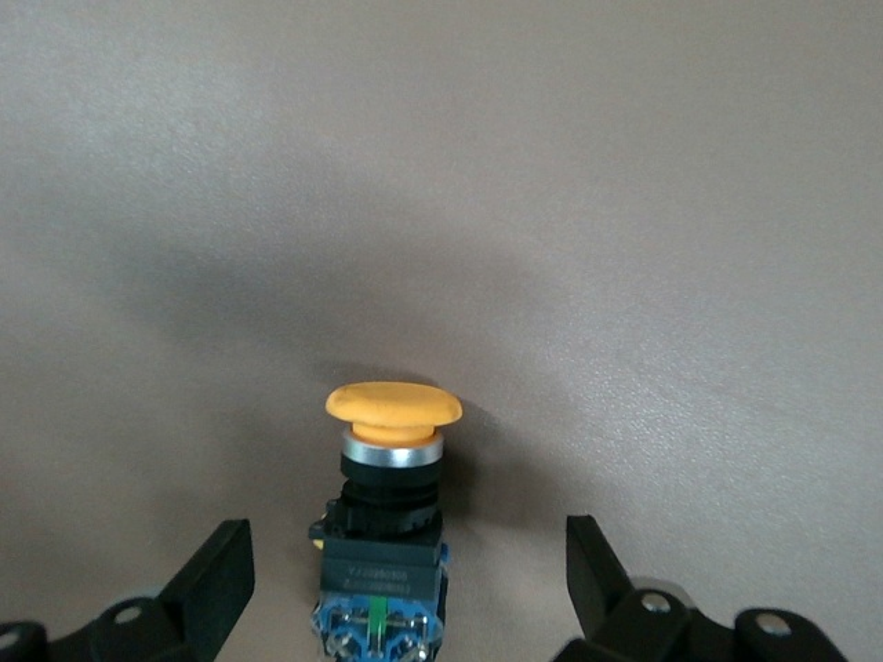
Question: What's the actual width across the orange-yellow cap at [393, 414]? No need to be exact.
Answer: That'd be about 2 centimeters.

Question: How long is the orange-yellow cap at [393, 414], measured along its longest visible side? No need to be exact.
Answer: Best guess, 4 centimeters.

